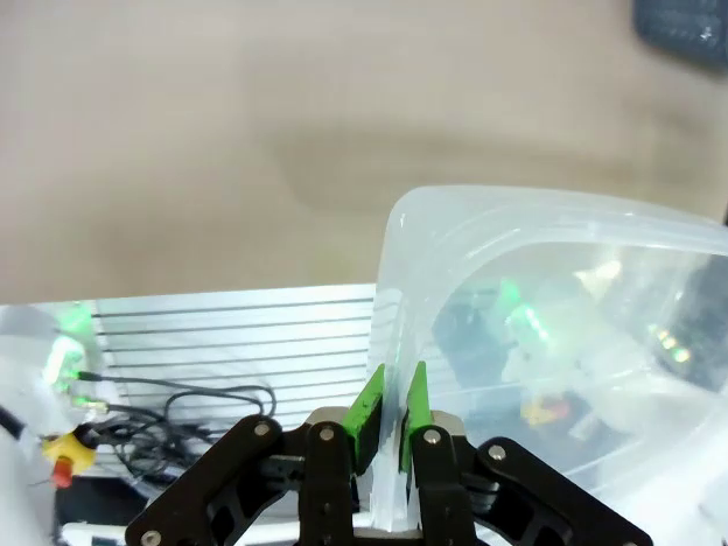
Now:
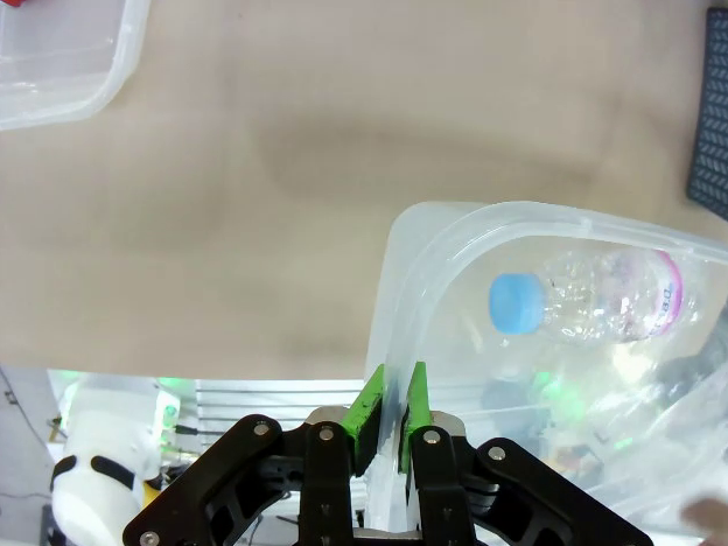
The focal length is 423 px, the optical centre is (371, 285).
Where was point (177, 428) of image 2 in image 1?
[81, 375]
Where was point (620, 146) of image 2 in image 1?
out of view
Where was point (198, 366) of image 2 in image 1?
[38, 288]
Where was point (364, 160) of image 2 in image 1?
[146, 20]
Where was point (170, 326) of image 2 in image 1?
[5, 244]
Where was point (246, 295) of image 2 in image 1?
[59, 198]
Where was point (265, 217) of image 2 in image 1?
[59, 107]
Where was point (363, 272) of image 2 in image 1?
[170, 150]
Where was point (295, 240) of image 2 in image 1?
[91, 126]
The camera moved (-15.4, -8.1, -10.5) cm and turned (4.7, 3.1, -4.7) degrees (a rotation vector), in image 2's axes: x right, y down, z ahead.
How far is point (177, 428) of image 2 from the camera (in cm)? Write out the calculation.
In image 1: (81, 375)
Lens distortion: too large to triangulate
Depth by eye: about 55.3 cm
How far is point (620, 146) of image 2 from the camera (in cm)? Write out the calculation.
In image 1: out of view, so can't triangulate
Depth by eye: about 39.6 cm
